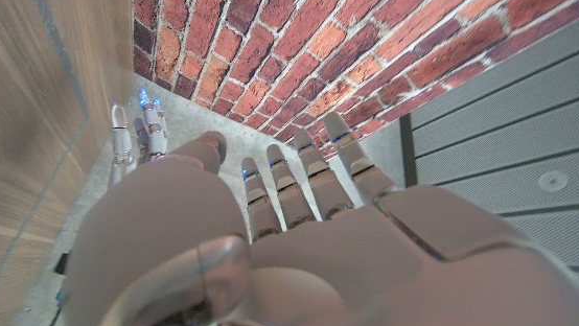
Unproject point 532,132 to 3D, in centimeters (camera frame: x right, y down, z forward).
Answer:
(110.2, -12.8, 117.5)

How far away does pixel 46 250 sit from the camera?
21.14 inches

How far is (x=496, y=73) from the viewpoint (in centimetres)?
140.1

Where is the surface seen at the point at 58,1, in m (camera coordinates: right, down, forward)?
(-0.328, -0.210, 0.302)

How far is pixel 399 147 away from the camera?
1669mm

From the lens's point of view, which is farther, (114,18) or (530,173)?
(530,173)

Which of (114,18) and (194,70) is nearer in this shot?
(114,18)

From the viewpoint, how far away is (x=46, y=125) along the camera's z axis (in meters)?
0.37

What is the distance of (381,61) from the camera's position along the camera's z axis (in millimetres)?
626

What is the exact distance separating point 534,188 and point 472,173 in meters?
0.23

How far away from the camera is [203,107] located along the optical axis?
2.965ft

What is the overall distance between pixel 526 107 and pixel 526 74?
17.7 cm

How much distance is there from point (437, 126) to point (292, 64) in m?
1.27

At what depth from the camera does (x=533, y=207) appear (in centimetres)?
108.5

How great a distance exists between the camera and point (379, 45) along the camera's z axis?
1.932 feet

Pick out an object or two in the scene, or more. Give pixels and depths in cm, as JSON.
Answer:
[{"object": "brick wall", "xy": [284, 55], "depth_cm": 63.0}]

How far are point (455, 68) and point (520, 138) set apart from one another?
0.89 m

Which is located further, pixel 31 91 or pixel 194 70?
pixel 194 70
